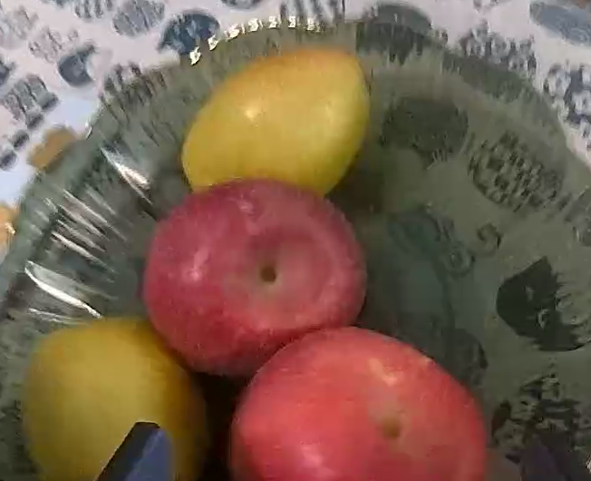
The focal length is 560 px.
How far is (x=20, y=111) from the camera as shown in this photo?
332 millimetres

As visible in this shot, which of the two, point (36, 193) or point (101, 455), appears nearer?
point (101, 455)

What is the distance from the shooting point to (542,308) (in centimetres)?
19.5

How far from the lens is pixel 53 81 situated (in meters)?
0.338

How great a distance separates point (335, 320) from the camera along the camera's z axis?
0.179m

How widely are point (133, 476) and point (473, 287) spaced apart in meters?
0.157

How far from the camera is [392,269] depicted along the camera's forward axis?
22.6 cm

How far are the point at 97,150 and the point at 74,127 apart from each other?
0.064 metres

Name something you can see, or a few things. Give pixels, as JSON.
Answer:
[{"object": "green glass bowl", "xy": [566, 211]}]

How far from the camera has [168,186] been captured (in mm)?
277

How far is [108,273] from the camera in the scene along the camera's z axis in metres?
0.262

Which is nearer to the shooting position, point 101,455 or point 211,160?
point 101,455

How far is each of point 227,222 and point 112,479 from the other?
0.325 ft

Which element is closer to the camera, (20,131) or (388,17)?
(388,17)

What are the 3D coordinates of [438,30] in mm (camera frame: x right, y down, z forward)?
(68, -105, 257)

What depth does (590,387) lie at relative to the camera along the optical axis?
0.559 ft

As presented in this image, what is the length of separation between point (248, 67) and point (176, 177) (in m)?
0.080

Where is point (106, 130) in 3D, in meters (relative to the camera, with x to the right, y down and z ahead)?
(-0.092, -0.054, 0.258)
